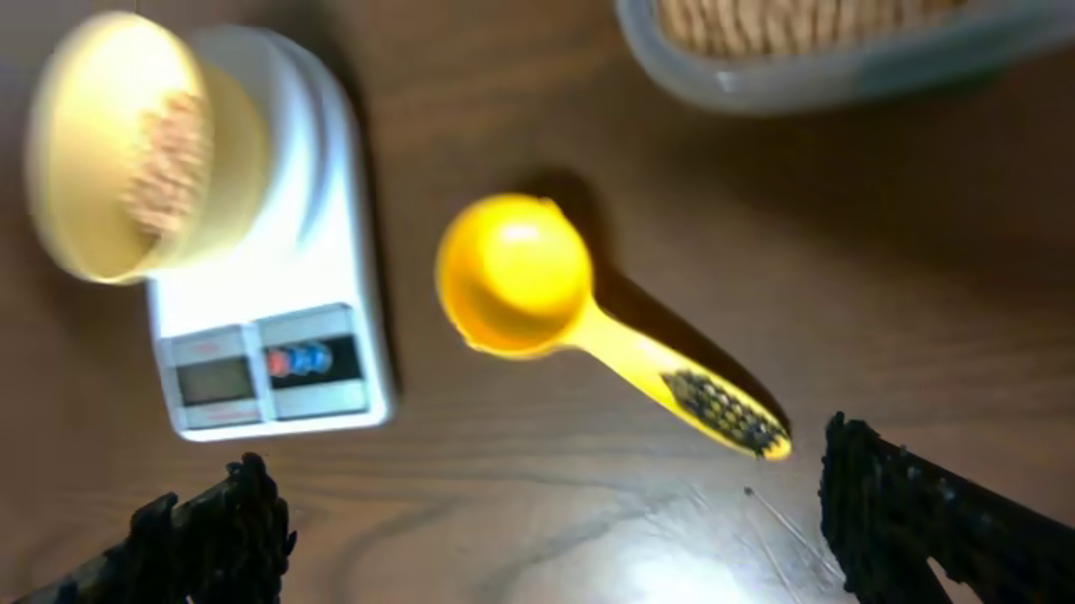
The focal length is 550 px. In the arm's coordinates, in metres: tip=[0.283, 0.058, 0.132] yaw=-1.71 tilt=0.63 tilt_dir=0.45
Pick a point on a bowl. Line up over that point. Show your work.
Bowl: pixel (125, 151)
Going straight down, the gripper lands at: (663, 410)
Gap right in the picture ≈ -0.263 m
Gap up in the picture ≈ 0.126 m
Picture right, in the arm's axes = (cos(yaw), sin(yaw)) = (cos(-1.71), sin(-1.71)) = (-0.139, -0.990)
Picture up, in the arm's axes = (-sin(yaw), cos(yaw)) = (0.990, -0.139)
Move = gap right · picture right + gap up · picture up = -0.263 · (-0.139, -0.990) + 0.126 · (0.990, -0.139) = (0.161, 0.243) m
Goal = tip + move = (0.283, 0.058) + (0.161, 0.243) = (0.444, 0.301) m
Length of the move = √(0.161² + 0.243²) = 0.291 m
Lined up before the move (within 0.02 m)? 0.291 ≥ 0.02, so no
